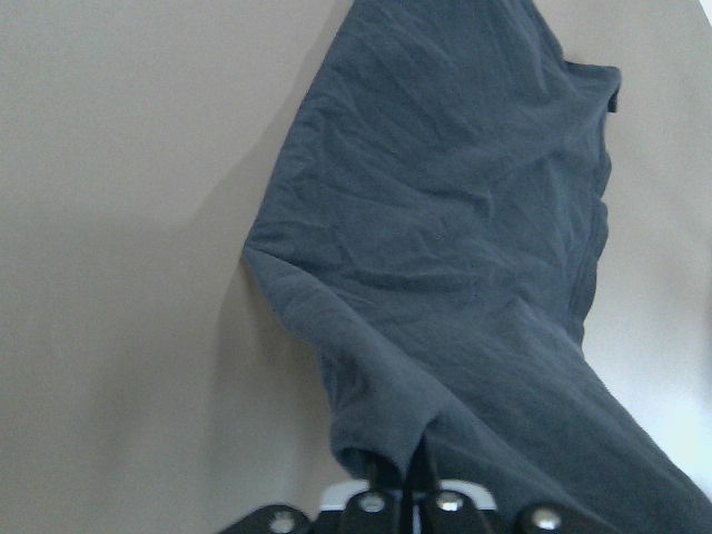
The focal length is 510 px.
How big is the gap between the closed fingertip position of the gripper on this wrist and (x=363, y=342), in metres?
0.04

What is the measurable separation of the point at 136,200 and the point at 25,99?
6.3 centimetres

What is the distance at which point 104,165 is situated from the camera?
247mm

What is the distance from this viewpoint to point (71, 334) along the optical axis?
0.23 metres

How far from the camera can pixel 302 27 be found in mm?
324

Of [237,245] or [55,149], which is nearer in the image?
[55,149]

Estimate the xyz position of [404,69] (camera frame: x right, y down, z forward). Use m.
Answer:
(0.030, -0.138, 0.360)

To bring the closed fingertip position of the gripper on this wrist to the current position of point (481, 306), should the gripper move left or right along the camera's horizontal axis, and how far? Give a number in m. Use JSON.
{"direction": "right", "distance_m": 0.077}

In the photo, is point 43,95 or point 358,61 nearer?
point 43,95

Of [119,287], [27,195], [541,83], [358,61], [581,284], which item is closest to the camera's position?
[27,195]

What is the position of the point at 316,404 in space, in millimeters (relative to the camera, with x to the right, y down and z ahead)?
(-27, 84, 314)

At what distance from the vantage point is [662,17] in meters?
0.71

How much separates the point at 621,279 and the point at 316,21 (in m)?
0.46

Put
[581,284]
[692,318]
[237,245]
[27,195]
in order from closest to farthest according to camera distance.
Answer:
1. [27,195]
2. [237,245]
3. [581,284]
4. [692,318]

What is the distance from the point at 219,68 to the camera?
0.940 feet

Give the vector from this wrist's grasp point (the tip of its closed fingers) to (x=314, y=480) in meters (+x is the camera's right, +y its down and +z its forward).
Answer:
(-0.040, 0.071, 0.151)

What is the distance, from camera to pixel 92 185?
0.798ft

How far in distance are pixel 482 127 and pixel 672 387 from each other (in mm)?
502

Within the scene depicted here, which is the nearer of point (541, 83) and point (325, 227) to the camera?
point (325, 227)

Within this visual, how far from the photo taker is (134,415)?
249mm

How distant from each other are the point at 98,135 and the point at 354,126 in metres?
0.15

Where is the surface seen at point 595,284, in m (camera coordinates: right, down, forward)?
(0.243, 0.019, 0.532)

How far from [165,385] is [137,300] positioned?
0.04 meters

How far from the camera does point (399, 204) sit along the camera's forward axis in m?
0.35

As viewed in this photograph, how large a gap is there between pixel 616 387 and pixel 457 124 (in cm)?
37.8

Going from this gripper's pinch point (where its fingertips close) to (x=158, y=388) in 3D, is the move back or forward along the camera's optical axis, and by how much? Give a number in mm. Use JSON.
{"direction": "forward", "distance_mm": 96}

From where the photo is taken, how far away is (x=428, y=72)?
374 millimetres
